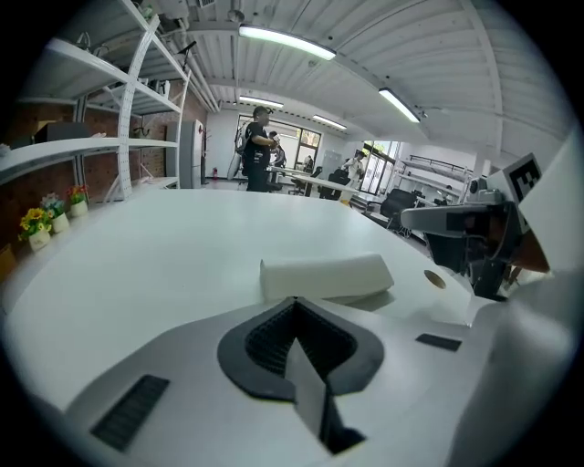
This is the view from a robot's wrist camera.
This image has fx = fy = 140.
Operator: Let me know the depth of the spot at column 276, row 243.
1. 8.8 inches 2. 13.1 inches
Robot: 1.
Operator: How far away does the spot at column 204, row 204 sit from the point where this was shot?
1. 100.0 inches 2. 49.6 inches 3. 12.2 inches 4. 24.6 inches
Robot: 3.
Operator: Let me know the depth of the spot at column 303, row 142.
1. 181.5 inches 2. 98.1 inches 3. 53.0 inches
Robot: 1.
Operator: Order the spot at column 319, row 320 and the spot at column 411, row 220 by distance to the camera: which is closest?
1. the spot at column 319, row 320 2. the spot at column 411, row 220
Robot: 1.
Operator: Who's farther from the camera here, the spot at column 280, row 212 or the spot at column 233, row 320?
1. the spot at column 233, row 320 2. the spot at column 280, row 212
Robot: 2.
